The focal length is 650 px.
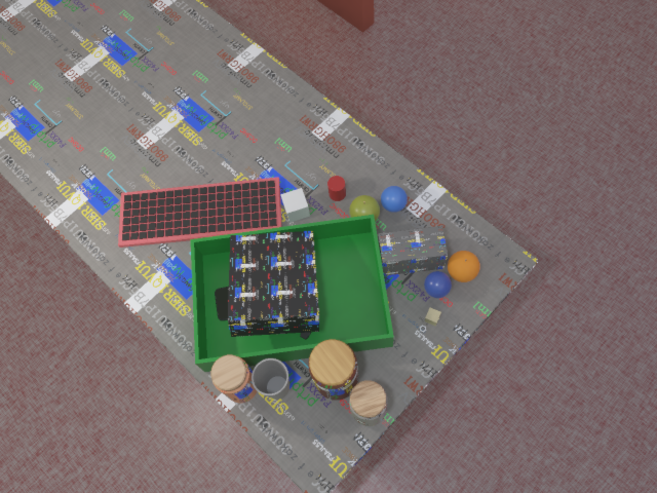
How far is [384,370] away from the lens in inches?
50.24

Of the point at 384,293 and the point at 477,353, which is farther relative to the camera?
the point at 477,353

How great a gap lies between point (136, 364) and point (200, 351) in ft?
2.624

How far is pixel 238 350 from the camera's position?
4.292 ft

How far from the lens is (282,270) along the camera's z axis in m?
1.271

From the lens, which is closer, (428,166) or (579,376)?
(579,376)

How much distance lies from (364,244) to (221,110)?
1.607ft

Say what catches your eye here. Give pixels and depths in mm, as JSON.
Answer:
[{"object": "cube", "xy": [296, 204], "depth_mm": 1378}, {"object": "cylinder", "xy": [337, 188], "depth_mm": 1385}, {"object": "box", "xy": [413, 251], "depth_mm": 1287}, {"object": "keyboard", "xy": [198, 212], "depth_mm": 1424}]

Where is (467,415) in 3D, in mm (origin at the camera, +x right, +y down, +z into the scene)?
(395, 480, 1841)

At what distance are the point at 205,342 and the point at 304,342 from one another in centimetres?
20.0

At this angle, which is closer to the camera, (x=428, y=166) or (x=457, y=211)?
(x=457, y=211)

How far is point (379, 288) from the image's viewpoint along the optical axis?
134.0 cm

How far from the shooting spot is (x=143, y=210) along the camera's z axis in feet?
4.700

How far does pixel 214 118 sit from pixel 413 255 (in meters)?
0.598

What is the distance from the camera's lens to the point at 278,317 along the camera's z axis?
1.204 meters

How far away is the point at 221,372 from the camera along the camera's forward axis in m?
1.165

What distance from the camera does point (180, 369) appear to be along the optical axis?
6.398 feet

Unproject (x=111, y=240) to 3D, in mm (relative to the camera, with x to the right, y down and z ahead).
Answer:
(-478, -12, 1427)
